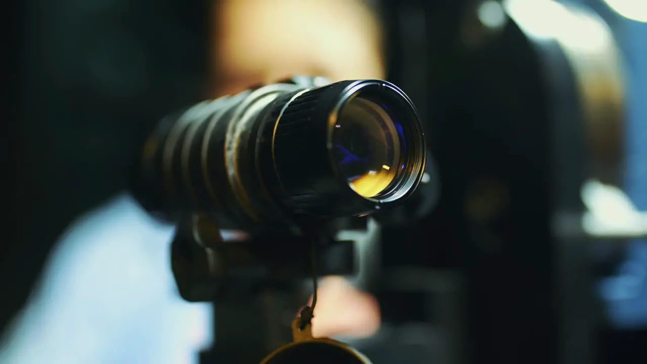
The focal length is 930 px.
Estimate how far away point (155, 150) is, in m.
0.594
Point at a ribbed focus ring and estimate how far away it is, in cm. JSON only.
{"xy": [306, 146], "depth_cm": 42.4}
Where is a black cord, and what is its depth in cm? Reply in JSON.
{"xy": [311, 309], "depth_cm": 48.3}
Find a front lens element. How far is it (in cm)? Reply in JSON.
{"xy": [366, 147], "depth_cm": 44.9}
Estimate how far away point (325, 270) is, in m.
0.525
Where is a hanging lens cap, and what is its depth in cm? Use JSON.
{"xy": [314, 350], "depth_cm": 47.5}
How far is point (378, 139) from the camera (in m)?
0.451
